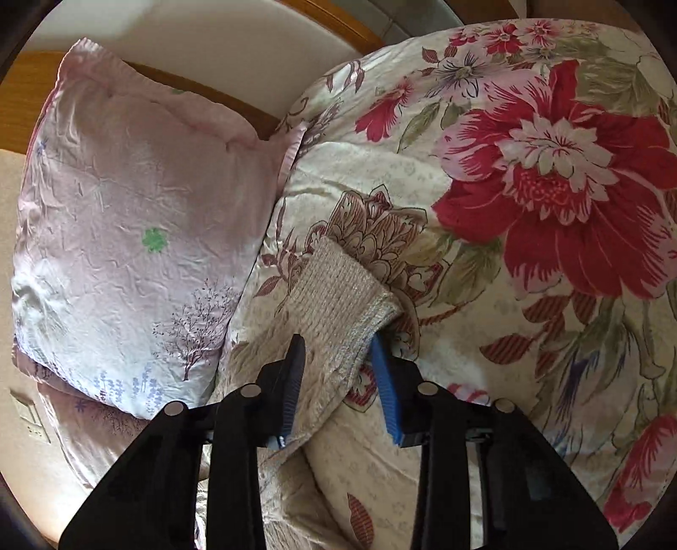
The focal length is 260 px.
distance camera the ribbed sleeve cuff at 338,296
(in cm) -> Somewhere near 14.2cm.
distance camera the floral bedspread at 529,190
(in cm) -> Somewhere near 8.0cm.
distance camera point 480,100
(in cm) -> Somewhere near 10.0cm.
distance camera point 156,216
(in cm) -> Somewhere near 17.8cm.
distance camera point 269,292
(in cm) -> Somewhere near 22.7cm.
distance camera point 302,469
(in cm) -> Somewhere near 12.9cm.
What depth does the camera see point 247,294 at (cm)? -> Somewhere near 25.6cm.
